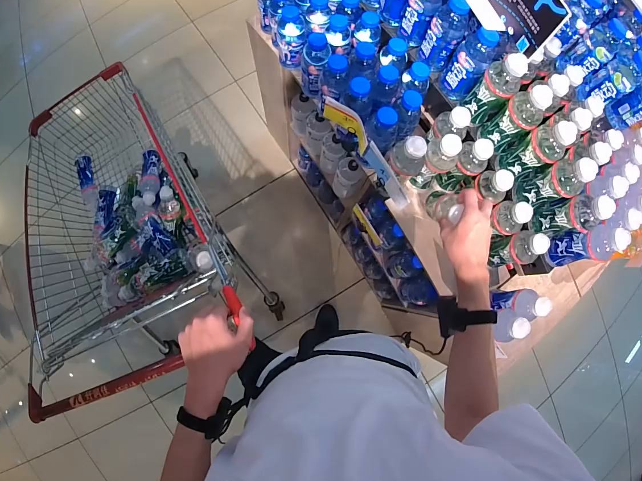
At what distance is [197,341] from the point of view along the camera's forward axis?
0.469 metres

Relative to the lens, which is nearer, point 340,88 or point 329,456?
point 329,456

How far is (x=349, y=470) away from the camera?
259mm

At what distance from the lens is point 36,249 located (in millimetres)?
696

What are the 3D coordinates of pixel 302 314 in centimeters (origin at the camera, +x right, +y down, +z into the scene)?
(-7.7, 31.7, 147.8)

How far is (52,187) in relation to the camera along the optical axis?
0.834 m

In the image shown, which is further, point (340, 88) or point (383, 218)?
point (383, 218)

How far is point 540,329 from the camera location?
77.7 cm

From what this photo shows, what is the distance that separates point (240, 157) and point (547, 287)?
1338mm

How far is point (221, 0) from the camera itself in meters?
1.877

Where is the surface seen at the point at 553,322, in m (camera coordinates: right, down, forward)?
(0.637, 0.213, 0.777)

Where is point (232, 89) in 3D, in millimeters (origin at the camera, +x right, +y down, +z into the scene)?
(-421, -752, 1570)

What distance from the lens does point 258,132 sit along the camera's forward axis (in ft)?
5.153

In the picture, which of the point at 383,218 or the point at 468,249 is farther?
the point at 383,218

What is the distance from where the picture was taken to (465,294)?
499mm

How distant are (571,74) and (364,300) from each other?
120.6 centimetres

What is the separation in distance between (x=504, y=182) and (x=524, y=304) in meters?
0.242

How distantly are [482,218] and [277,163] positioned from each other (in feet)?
3.816

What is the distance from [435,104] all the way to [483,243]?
37.6 centimetres

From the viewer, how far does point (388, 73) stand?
24.76 inches

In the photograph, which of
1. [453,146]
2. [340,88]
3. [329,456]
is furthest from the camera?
[340,88]

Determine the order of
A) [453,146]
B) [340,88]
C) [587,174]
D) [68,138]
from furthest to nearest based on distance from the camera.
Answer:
[68,138] → [340,88] → [453,146] → [587,174]

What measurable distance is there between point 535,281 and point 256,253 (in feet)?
3.633
